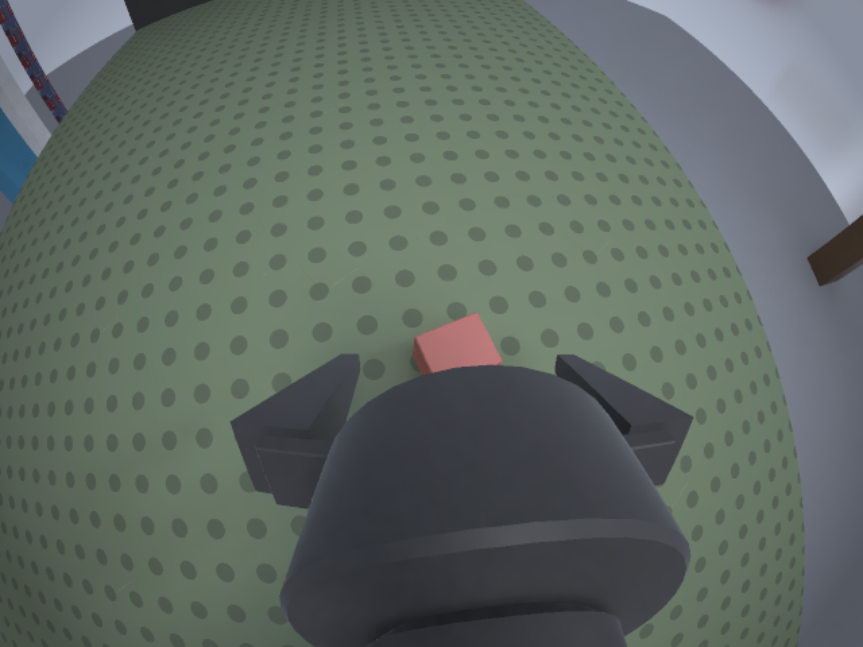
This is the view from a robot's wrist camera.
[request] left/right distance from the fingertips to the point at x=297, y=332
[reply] For the fingers to line up with the point at x=297, y=332, the hand should shift 3.8 inches left.
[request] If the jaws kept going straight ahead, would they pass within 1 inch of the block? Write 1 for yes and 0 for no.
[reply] 1
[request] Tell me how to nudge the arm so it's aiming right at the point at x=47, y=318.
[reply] The end effector points straight at the point at x=47, y=318 after shifting 14.5 inches left and 0.0 inches up.
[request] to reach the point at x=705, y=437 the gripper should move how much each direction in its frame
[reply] The TCP reaches the point at x=705, y=437 after a tool-frame translation of 7.8 inches right, 3.5 inches down and 1.5 inches forward.
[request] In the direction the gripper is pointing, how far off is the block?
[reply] Looking down the gripper's axis, the fingertips are behind the block by 1.6 inches.
